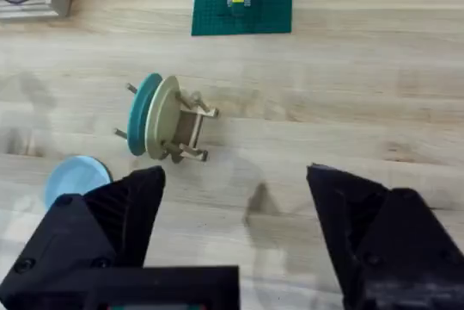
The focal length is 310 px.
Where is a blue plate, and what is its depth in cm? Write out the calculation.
Position in the image: (80, 175)
Opposite edges: (45, 189), (102, 164)
Size in the image = sqrt((102 - 45)**2 + (189 - 164)**2) = 62 px
Actual size ~ 10.5 cm
Depth = focal length * actual size / size in the image = 310 * 10.5 / 62 = 52.5 cm
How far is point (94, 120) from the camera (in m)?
0.521
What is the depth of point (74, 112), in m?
0.532
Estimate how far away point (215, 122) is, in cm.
48.2
